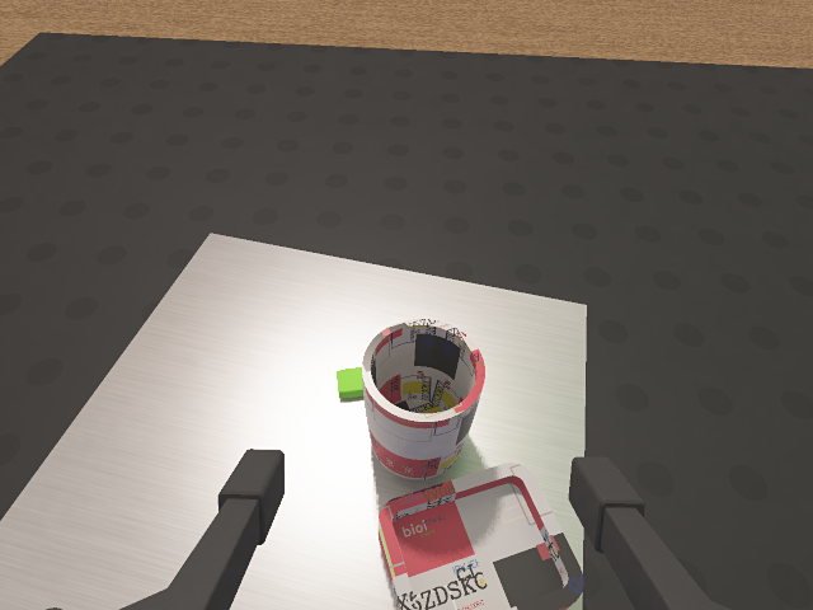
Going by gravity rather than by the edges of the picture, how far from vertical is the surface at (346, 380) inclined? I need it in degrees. approx. 88 degrees
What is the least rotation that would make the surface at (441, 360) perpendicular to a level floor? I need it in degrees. approx. 1 degree
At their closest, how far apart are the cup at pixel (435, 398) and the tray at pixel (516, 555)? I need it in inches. approx. 0.4 inches
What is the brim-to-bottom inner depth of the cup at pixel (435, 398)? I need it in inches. approx. 2.9 inches
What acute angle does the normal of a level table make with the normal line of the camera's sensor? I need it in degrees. approx. 41 degrees
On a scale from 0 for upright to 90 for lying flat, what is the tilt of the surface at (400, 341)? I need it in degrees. approx. 0 degrees
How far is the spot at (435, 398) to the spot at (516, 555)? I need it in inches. approx. 4.0 inches
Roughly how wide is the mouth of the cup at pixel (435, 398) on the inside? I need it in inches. approx. 2.1 inches
